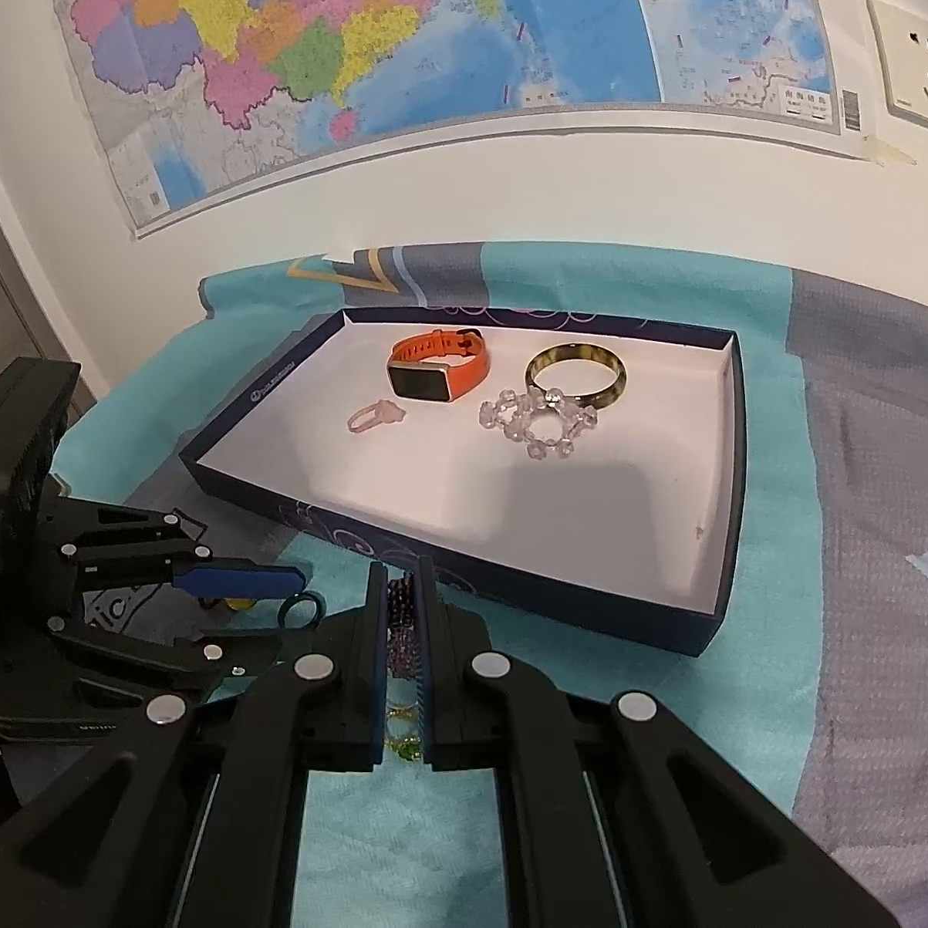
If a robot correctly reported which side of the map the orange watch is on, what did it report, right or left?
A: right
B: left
A
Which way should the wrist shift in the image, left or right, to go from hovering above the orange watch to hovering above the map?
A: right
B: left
B
